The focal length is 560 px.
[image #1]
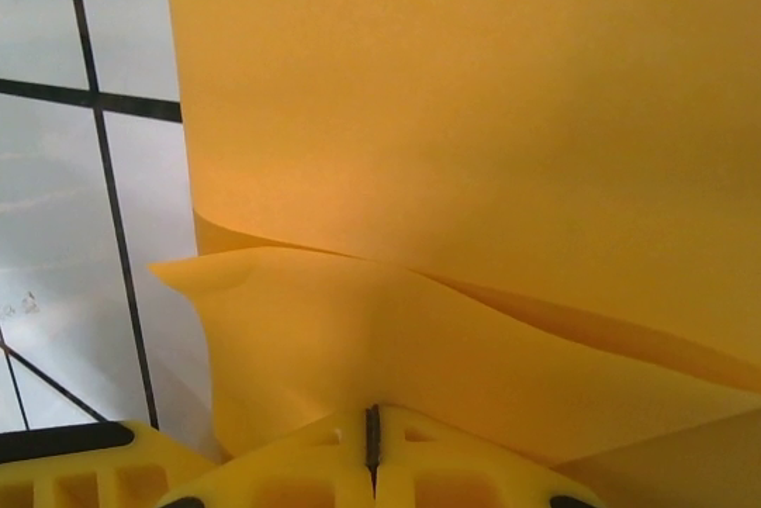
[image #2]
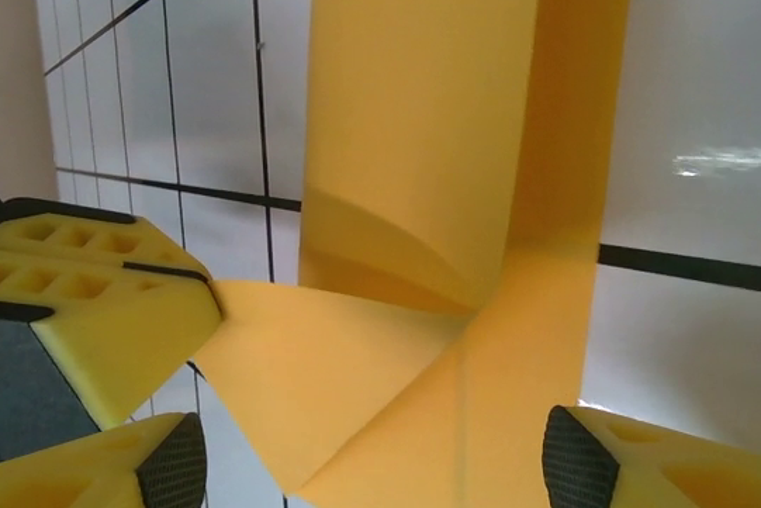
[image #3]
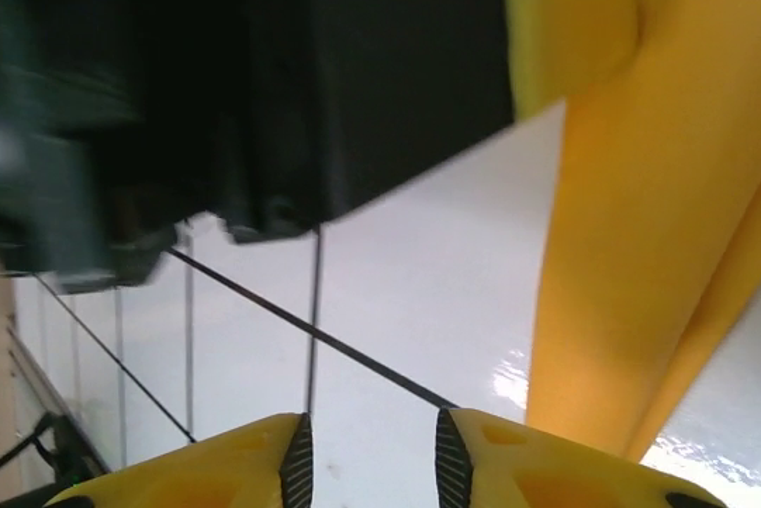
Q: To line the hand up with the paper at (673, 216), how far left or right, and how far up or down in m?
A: Right 0.059m, up 0.027m.
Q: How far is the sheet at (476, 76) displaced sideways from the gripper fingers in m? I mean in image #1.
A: Right 0.011m.
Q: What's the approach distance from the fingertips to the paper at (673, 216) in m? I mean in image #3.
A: 0.031m.
